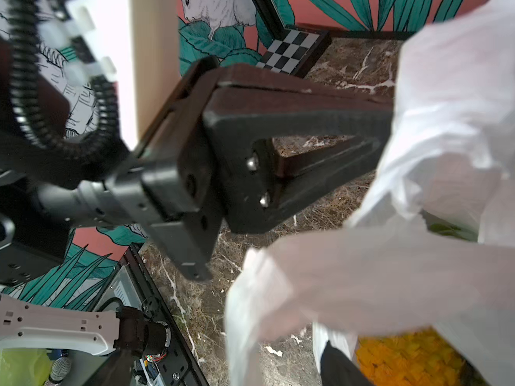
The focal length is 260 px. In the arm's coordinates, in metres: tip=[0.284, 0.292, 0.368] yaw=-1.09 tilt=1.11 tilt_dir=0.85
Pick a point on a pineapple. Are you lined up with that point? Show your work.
Pineapple: at (412, 373)
Going straight down, the gripper lands at: (379, 376)
Gap right in the picture ≈ 0.043 m
Gap up in the picture ≈ 0.002 m
Picture right, in the arm's axes = (cos(yaw), sin(yaw)) = (cos(-1.09), sin(-1.09)) = (0.462, -0.887)
Picture up, in the arm's axes = (-sin(yaw), cos(yaw)) = (0.887, 0.462)
Move = gap right × picture right + gap up × picture up = 0.043 × (0.462, -0.887) + 0.002 × (0.887, 0.462) = (0.022, -0.037) m
New position = tip + move = (0.284, 0.292) + (0.022, -0.037) = (0.306, 0.255) m
Distance to move = √(0.022² + (-0.037)²) = 0.043 m
Lined up (within 0.02 m)? 0.043 ≥ 0.02, so no
